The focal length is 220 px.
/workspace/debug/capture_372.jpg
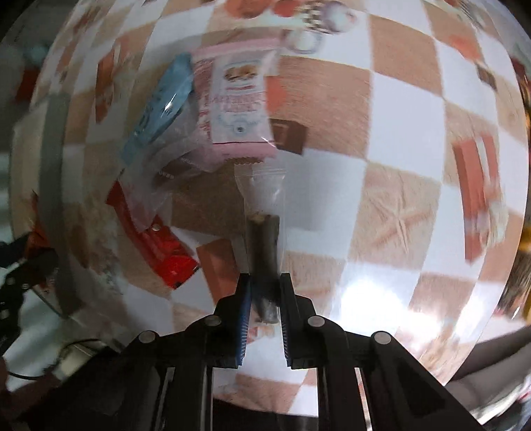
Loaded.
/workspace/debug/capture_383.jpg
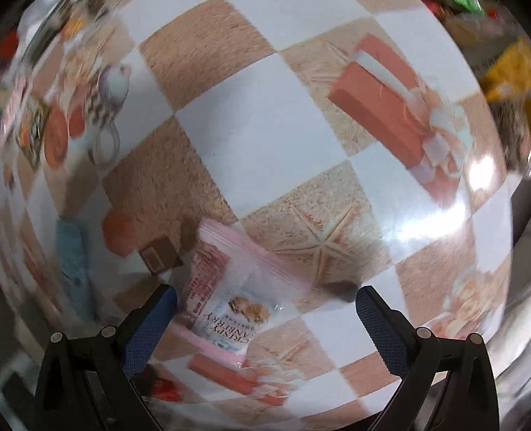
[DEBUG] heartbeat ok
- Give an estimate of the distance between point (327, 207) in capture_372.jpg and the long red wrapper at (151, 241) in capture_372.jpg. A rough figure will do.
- 12 centimeters.
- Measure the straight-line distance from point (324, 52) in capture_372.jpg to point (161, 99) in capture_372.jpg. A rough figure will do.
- 11 centimeters.
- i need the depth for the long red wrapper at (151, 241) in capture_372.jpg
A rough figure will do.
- 13 centimeters.
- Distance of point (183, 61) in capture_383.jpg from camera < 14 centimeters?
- Yep.
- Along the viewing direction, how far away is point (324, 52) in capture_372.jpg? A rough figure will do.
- 11 centimeters.
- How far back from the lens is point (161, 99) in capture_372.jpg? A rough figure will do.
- 12 centimeters.
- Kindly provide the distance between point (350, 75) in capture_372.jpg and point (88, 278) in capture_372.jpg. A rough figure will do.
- 30 centimeters.
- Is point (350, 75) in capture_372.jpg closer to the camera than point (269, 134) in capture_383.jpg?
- Nope.
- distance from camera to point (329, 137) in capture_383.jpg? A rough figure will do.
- 8 centimeters.
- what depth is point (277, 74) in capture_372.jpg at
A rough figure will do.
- 12 centimeters.
